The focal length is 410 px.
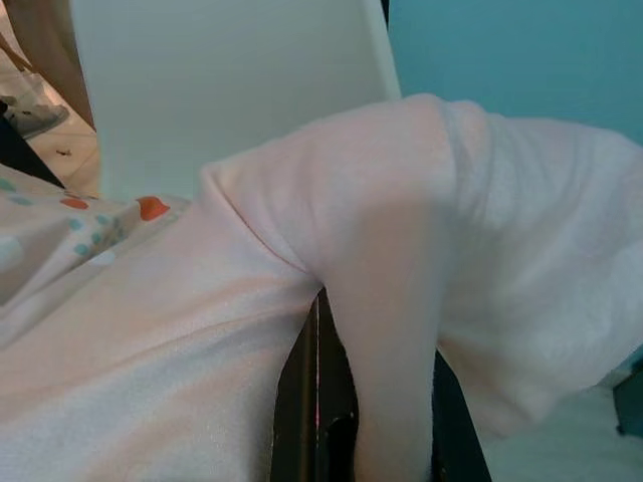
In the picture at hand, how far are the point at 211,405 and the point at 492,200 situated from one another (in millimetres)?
78

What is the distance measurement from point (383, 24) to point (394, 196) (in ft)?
1.023

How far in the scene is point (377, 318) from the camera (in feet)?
0.225

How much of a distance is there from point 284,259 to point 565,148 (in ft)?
0.283

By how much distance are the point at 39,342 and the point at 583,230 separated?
147 millimetres

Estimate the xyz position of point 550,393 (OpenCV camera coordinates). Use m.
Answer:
(0.065, 0.045, 0.116)

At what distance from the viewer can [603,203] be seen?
0.111 m

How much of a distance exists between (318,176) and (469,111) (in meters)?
0.043

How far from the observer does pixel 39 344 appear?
10.5 cm

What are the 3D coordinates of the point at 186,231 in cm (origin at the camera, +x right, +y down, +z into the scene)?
(-4.0, -0.1, 12.1)

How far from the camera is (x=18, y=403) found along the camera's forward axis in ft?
0.288

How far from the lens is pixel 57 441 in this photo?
3.13 inches

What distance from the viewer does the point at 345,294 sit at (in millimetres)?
76

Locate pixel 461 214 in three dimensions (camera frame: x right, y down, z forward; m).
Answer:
(0.031, -0.005, 0.089)

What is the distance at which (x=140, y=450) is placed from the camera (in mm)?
80

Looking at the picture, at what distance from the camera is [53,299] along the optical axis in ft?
0.441

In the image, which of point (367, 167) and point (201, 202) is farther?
point (201, 202)

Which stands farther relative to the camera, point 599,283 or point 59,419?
point 599,283

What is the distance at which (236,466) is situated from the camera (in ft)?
0.259

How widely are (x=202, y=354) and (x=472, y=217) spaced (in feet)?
0.224
